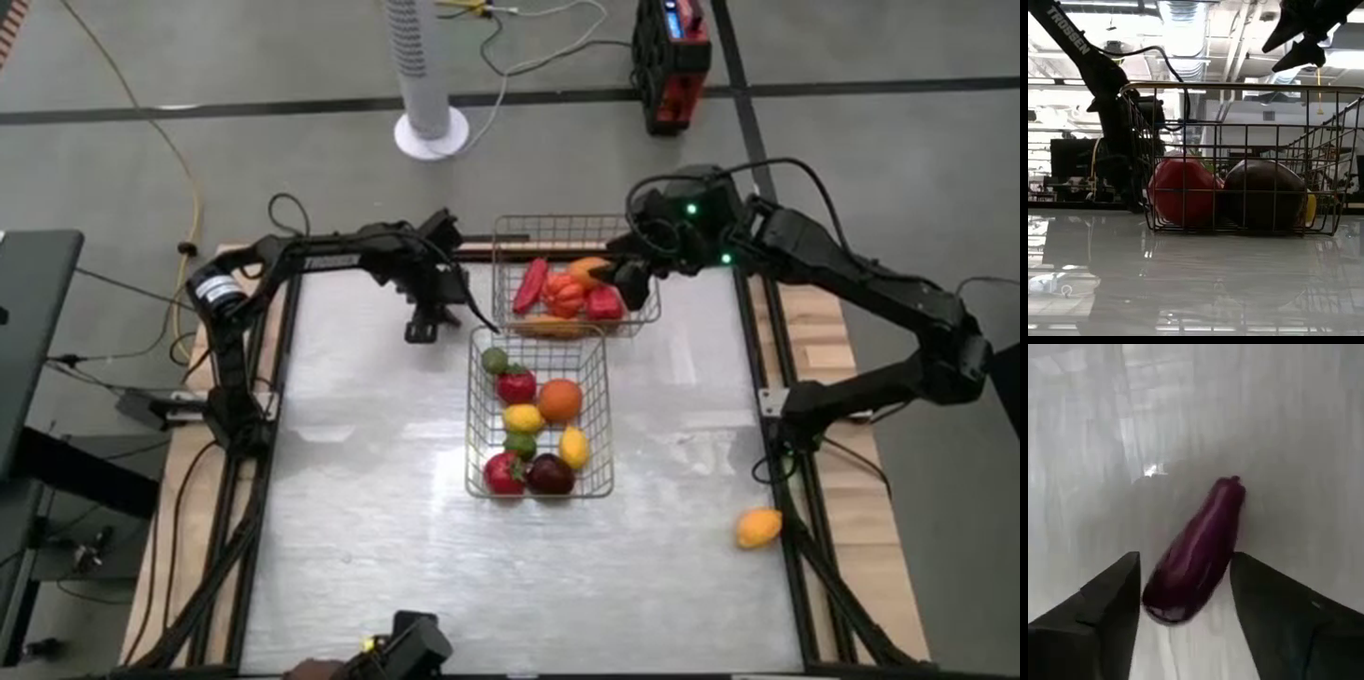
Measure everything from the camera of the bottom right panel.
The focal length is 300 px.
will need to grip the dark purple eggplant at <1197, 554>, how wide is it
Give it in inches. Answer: That'd be about 0.7 in.
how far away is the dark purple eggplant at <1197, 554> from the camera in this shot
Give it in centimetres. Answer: I'd say 9.8 cm.
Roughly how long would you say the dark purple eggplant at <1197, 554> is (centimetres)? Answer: It's about 5.5 cm long.
